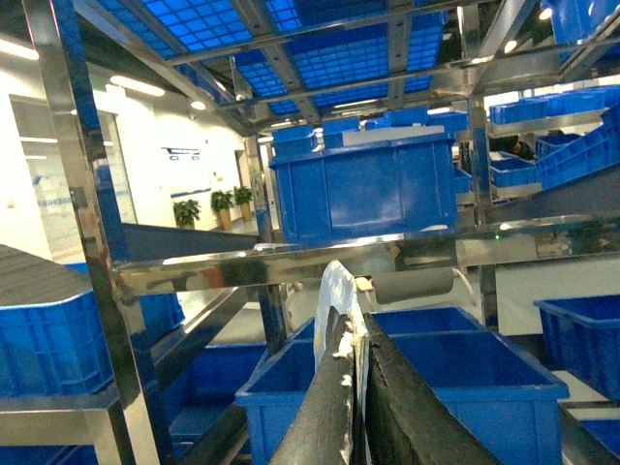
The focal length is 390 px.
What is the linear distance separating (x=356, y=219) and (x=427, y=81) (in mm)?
485

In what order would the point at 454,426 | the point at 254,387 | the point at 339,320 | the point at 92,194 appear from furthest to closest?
the point at 254,387
the point at 92,194
the point at 339,320
the point at 454,426

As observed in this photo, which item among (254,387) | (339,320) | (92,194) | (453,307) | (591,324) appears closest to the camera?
(339,320)

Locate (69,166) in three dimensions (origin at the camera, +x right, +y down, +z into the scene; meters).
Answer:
(-0.318, -0.095, 0.488)

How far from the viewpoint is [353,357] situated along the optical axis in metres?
0.086

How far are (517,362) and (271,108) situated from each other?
2.807ft

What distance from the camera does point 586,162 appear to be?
811mm

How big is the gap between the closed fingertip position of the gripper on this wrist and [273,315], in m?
1.224

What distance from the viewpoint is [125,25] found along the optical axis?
2.123 ft

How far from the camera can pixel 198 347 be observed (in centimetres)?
83.6

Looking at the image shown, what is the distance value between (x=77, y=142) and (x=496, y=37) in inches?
32.47

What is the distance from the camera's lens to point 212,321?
2.999 ft

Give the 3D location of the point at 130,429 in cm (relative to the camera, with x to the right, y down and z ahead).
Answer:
(-27.6, 27.3, 56.0)

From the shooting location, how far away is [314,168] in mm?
753

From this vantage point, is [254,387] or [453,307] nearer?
[254,387]

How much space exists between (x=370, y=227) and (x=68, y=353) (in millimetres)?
556

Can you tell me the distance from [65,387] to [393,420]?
0.739m

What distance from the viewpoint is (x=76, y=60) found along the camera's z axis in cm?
47.6

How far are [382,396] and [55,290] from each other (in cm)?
99.4

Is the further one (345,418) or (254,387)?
(254,387)

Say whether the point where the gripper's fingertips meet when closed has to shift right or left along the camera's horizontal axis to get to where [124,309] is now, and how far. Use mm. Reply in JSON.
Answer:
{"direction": "left", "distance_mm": 275}

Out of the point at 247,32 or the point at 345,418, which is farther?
the point at 247,32

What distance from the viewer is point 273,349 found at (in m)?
1.303

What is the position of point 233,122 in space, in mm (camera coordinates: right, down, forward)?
(-234, -319, 1046)

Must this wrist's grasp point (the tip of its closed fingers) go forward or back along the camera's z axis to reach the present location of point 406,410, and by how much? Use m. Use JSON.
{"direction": "back", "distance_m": 0.032}

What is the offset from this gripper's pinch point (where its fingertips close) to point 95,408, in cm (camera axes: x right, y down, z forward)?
(-34.5, 22.7, 47.6)

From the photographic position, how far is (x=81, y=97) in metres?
0.482
